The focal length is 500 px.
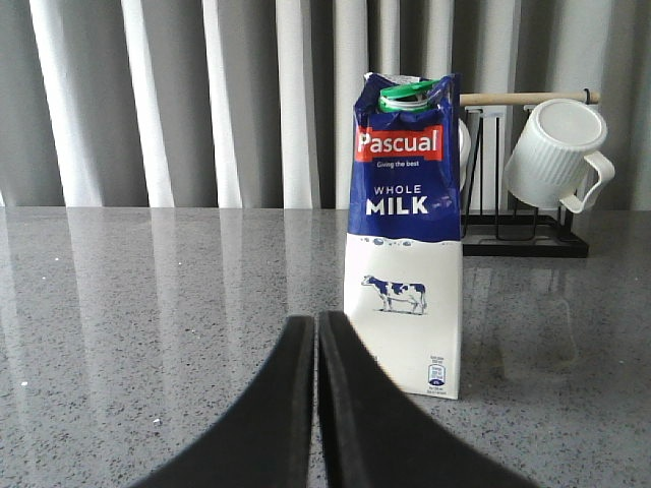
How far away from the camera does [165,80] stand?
75.8 centimetres

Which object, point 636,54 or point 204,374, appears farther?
point 636,54

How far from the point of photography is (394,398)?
76mm

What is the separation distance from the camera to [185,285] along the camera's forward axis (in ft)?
1.660

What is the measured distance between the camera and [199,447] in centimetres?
6.5

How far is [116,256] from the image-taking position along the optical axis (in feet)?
1.936

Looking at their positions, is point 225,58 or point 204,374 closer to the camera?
point 204,374

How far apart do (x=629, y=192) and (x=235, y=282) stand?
604 millimetres

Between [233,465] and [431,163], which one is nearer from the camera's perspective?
[233,465]

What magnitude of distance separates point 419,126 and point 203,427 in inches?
8.48

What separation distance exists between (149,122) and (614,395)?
69.7 centimetres

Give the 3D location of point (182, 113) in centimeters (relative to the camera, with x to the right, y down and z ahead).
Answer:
(-22.4, -16.9, 78.2)

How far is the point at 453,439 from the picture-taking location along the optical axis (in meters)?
0.066

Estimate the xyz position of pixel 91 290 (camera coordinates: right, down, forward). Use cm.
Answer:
(-23.3, 6.8, 49.8)

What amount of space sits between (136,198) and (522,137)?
61.3 cm

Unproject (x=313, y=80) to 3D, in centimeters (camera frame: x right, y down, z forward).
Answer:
(-1.8, -21.2, 75.3)

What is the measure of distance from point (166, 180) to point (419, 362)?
0.595 metres

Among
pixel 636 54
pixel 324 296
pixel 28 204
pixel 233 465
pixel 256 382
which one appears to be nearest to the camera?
pixel 233 465

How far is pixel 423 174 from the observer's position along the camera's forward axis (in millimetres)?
280

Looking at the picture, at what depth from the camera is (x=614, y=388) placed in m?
0.327

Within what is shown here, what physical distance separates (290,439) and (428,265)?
233mm

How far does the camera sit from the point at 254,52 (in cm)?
75.2

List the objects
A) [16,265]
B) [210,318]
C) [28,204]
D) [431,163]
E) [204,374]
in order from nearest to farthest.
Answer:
[431,163] < [204,374] < [210,318] < [16,265] < [28,204]
